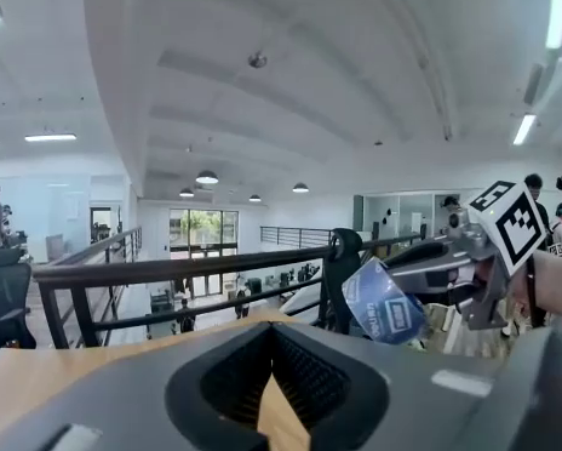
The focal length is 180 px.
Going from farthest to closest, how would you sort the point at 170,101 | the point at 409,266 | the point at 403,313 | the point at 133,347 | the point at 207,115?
the point at 207,115, the point at 170,101, the point at 133,347, the point at 409,266, the point at 403,313

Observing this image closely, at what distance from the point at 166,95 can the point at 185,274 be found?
148.84 inches

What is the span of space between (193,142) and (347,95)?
12.999ft

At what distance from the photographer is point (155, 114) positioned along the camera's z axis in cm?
315.0

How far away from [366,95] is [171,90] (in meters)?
3.58

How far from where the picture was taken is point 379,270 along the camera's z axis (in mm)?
150

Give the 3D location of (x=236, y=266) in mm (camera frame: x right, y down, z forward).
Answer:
(-212, 194, 844)

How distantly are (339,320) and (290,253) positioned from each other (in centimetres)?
46.7

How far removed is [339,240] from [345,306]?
1.163ft

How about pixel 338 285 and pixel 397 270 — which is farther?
pixel 338 285

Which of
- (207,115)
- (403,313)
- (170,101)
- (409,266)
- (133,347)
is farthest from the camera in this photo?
(207,115)

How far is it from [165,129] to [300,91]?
3228mm

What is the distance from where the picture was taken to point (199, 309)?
0.77m

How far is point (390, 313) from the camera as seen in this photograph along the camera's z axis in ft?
0.42

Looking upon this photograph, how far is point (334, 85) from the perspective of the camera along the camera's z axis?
2.77 metres

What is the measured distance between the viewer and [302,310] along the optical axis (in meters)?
1.17

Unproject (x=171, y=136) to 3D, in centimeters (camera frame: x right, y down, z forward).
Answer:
(-279.3, -233.6, 405.7)

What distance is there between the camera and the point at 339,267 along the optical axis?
976mm

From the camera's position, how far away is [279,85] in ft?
9.36

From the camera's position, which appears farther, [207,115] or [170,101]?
[207,115]

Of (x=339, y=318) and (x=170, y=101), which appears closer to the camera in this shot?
(x=339, y=318)

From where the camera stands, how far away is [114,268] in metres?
0.52

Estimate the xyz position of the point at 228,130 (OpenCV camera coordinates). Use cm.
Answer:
(-129.9, -239.6, 422.4)
